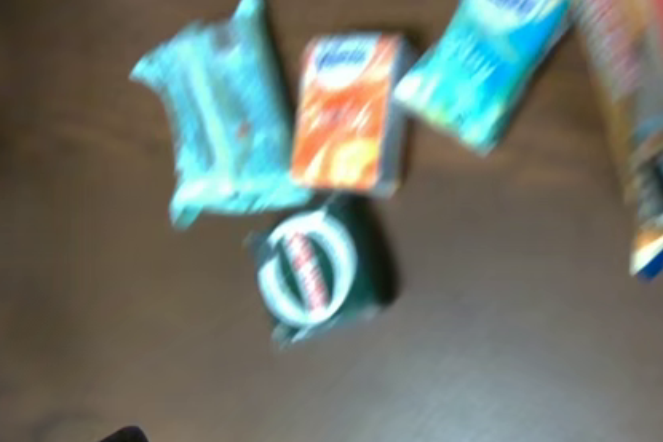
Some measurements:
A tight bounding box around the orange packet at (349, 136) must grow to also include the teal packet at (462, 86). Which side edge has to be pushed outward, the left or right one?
Right

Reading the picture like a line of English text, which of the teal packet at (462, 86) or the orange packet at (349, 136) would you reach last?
The teal packet

